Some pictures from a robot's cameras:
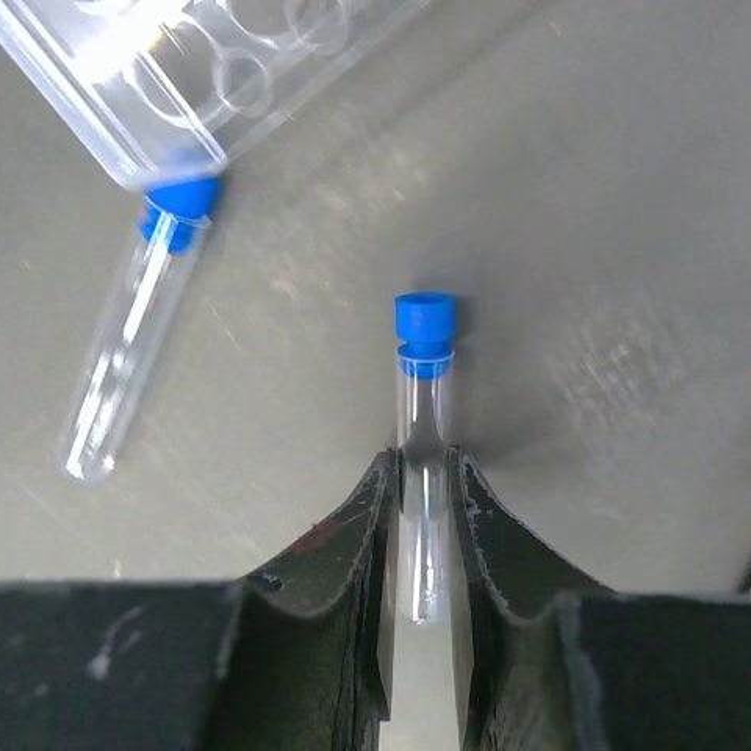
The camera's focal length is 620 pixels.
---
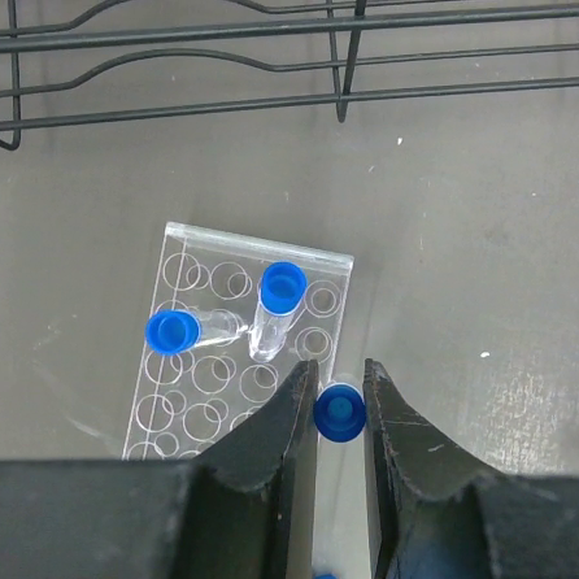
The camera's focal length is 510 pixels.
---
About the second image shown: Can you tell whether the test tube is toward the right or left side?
left
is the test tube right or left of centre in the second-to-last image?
left
